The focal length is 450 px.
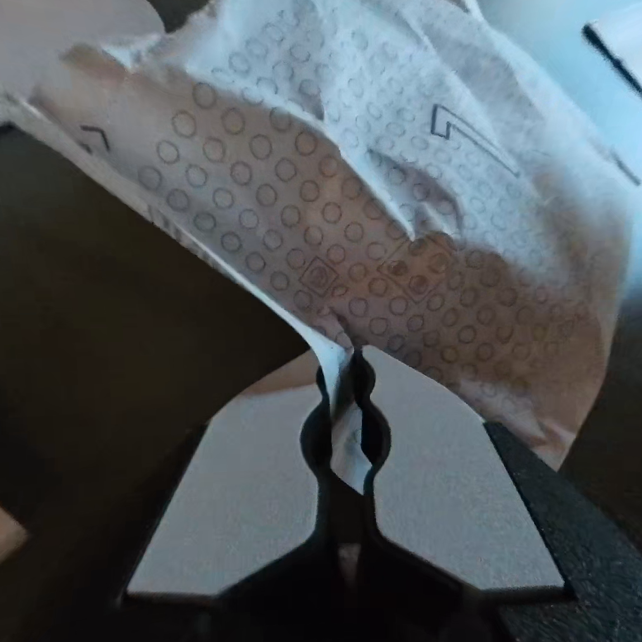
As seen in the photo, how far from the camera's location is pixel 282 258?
13.8cm

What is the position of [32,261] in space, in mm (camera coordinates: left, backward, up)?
(99, -166, 19)

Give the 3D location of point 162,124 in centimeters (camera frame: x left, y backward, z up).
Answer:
(4.0, -12.6, 4.9)

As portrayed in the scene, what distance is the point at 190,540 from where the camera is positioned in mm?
69

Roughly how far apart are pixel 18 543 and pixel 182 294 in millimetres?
93

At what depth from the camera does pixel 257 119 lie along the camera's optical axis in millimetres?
131

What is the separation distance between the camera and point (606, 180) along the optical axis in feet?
0.628

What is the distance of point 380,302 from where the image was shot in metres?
0.144

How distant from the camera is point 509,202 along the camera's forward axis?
6.74 inches

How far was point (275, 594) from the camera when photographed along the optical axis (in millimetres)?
63

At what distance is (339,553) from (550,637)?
3.89 inches

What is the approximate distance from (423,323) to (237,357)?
0.067 metres

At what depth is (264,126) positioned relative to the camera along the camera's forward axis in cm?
13.2

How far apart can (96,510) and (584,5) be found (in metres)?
0.414

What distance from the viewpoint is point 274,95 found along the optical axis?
5.33 inches

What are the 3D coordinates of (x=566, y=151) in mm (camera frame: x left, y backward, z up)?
(-102, -192, 68)

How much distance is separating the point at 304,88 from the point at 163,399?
10.9 centimetres
